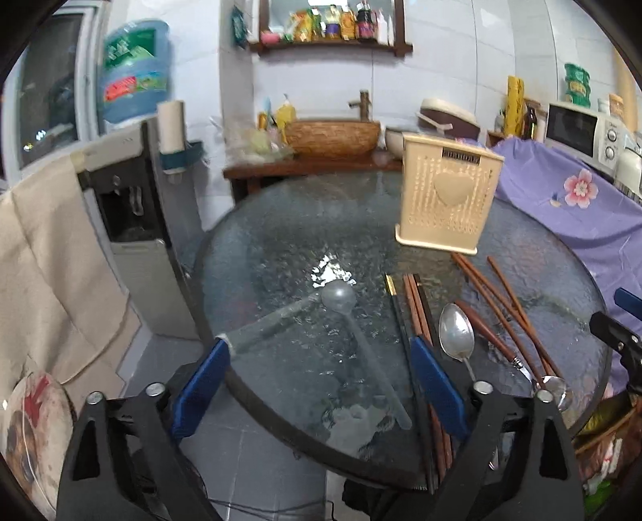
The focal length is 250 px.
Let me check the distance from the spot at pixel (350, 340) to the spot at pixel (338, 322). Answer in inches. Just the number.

1.0

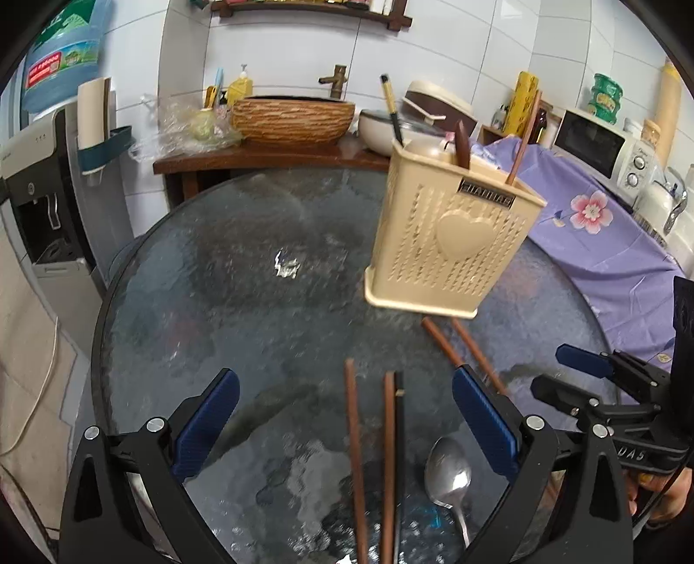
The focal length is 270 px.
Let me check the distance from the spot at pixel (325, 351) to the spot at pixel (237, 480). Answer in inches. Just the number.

5.2

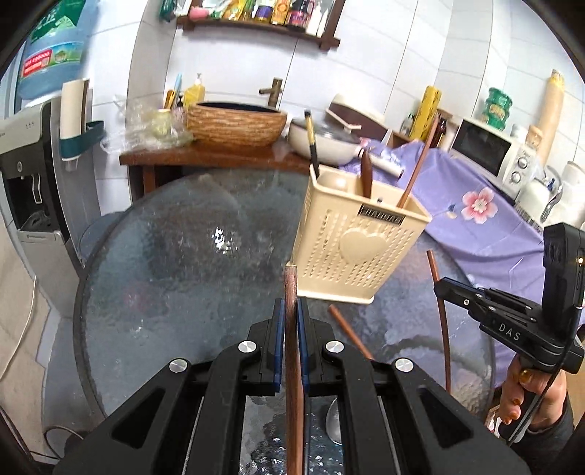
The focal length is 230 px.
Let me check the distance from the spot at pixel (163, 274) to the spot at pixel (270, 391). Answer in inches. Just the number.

10.4

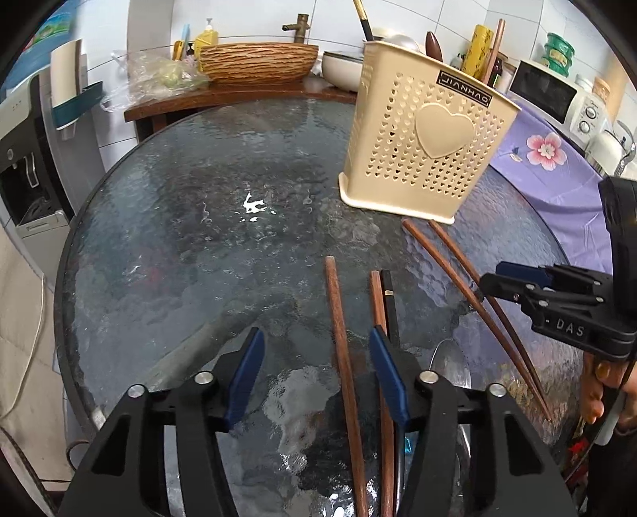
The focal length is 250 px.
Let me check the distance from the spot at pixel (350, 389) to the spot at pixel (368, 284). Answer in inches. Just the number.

3.1

